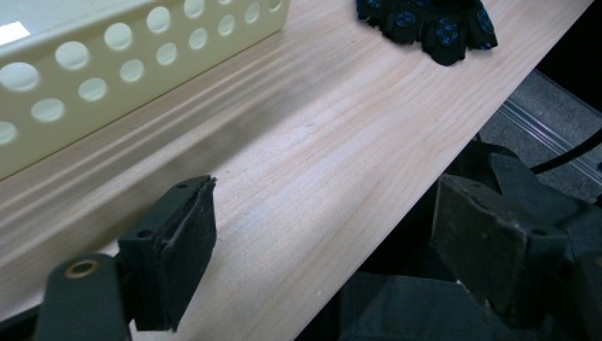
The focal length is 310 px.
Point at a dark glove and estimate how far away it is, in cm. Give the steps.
Location: (447, 24)
Edge pixels: (382, 32), (493, 32)
Span in pixels = 493 - 382 = 111 px
Real span ~ 7.0 cm
Depth = focal length * real span / span in pixels = 310 * 7.0 / 111 = 19.5 cm
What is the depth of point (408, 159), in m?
0.15
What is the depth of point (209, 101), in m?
0.14
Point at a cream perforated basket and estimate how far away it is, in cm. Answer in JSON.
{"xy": [97, 54], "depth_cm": 9.9}
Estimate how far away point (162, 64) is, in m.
0.12
